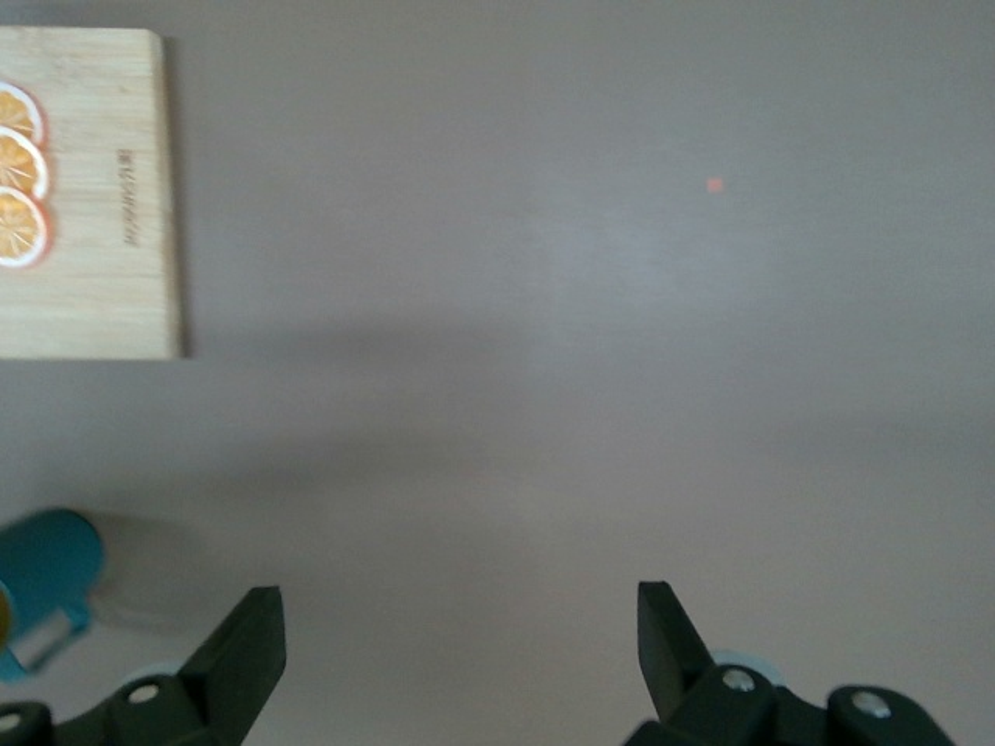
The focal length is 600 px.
To bring the tool in line with the cup @ x=42, y=588, nudge it left.
Along the gripper's pointing direction, the cup @ x=42, y=588 lies ahead of the fingertips by 25.4 centimeters.
